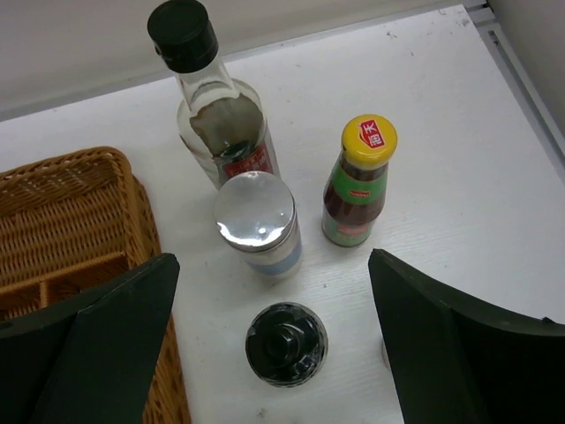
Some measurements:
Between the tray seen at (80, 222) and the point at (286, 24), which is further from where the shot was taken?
the point at (286, 24)

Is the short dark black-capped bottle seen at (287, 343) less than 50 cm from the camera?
yes

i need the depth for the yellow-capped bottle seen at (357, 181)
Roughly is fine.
around 23 cm

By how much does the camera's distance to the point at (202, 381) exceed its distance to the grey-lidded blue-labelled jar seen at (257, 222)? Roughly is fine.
around 11 cm

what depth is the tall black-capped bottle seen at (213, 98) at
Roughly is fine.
around 21 cm

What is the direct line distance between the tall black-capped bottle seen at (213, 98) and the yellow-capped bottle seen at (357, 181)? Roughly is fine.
around 11 cm

